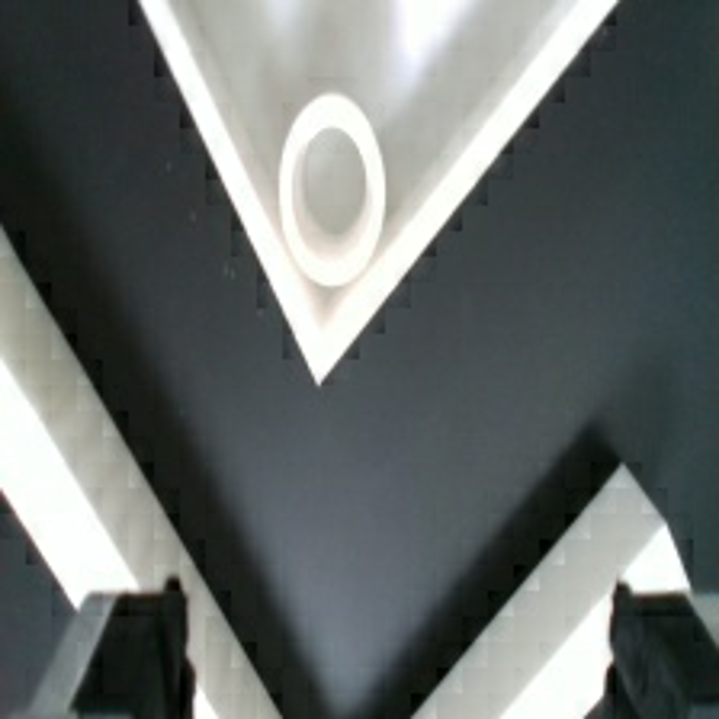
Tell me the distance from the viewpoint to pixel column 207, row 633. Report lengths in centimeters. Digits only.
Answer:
19.2
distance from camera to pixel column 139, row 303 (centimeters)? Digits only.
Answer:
18.5
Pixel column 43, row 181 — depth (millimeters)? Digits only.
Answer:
177
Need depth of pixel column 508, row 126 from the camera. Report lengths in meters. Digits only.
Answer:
0.152
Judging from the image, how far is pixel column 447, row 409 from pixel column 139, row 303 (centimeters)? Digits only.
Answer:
11.7
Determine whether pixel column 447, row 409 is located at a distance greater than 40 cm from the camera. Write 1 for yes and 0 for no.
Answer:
0
